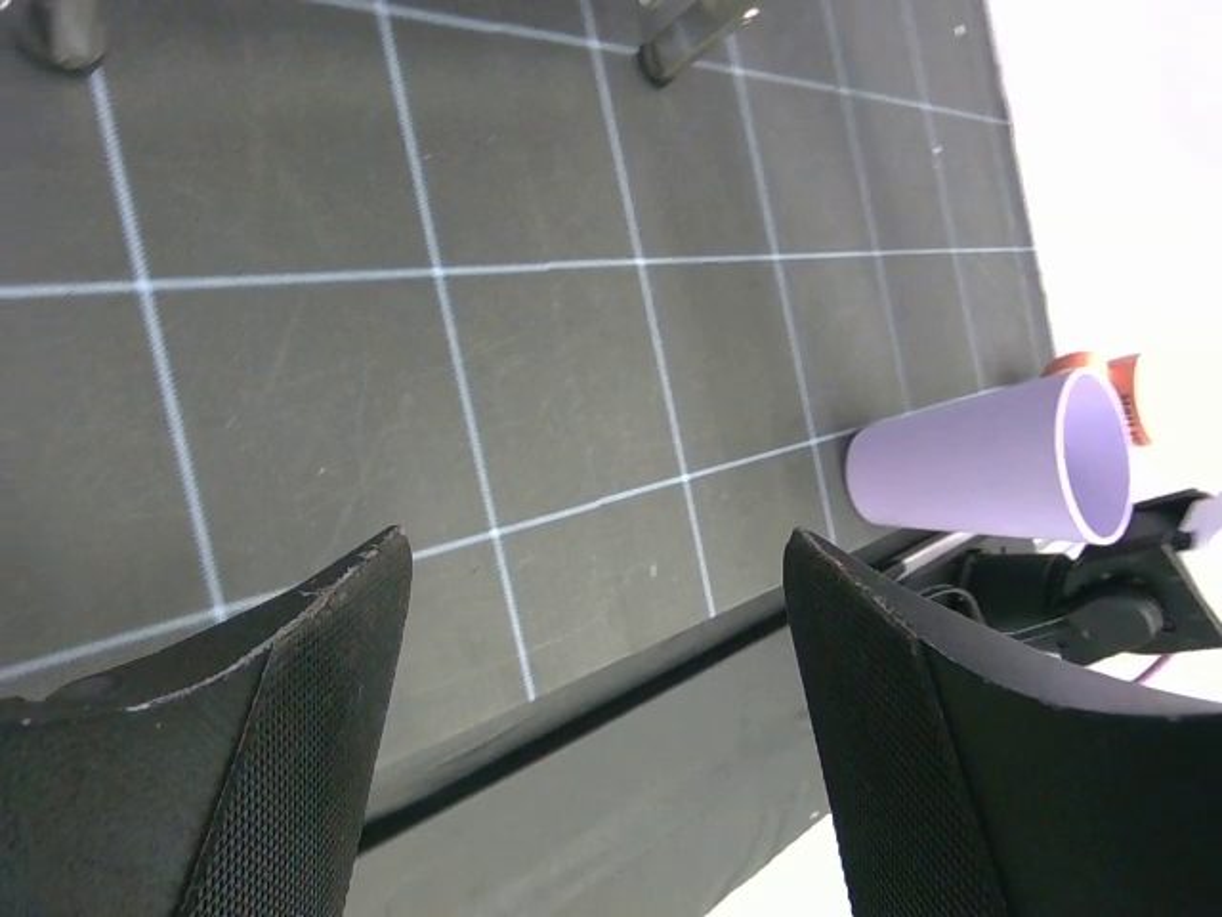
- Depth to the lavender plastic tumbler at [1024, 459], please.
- 0.35m
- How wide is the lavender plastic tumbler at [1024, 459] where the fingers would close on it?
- 0.07m
